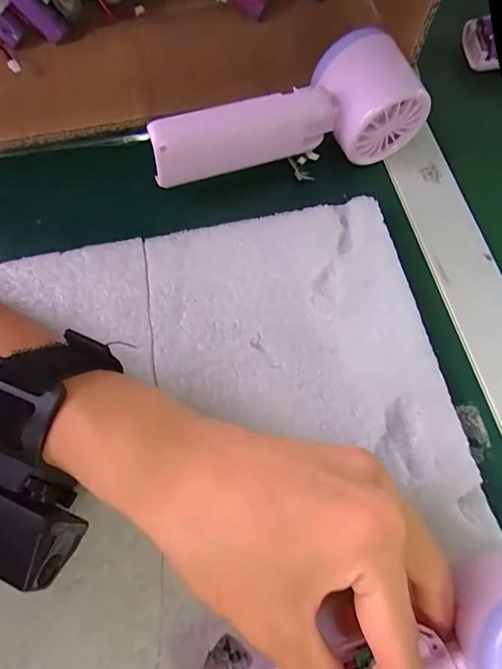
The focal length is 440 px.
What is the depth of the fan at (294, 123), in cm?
26.0
